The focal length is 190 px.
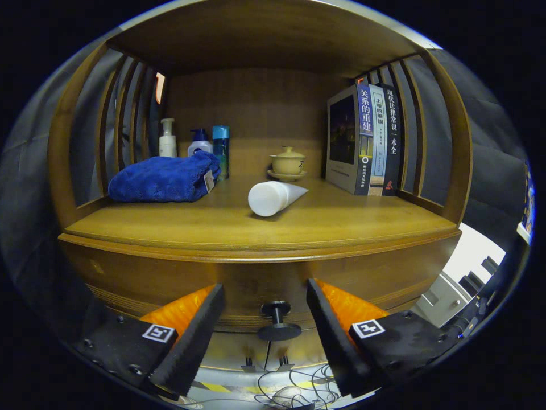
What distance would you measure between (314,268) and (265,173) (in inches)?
16.63

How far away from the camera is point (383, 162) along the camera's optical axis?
30.1 centimetres

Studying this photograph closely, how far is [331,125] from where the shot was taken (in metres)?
0.404

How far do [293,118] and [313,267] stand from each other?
0.479 meters

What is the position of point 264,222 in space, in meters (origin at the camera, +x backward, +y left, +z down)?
(-0.180, 0.008, 0.019)

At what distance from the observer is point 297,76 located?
1.394 feet

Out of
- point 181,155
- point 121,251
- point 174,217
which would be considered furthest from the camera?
point 181,155

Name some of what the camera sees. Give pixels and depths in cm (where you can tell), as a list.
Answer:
- saucer [286,177]: 42.5 cm
- countertop [212,225]: 16.9 cm
- white tube [274,196]: 17.8 cm
- folded blue towel [161,179]: 22.2 cm
- dark round knob [277,320]

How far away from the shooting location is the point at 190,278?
0.133 metres

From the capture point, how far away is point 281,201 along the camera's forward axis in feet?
0.592

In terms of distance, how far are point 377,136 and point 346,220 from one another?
0.717ft

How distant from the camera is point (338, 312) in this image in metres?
0.093

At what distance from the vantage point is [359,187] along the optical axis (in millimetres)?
317

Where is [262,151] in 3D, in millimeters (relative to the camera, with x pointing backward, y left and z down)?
(-503, 28, -173)

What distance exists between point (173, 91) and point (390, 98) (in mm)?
572

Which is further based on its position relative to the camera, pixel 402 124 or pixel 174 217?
pixel 402 124

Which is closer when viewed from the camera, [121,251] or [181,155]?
[121,251]

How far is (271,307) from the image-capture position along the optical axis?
145 mm
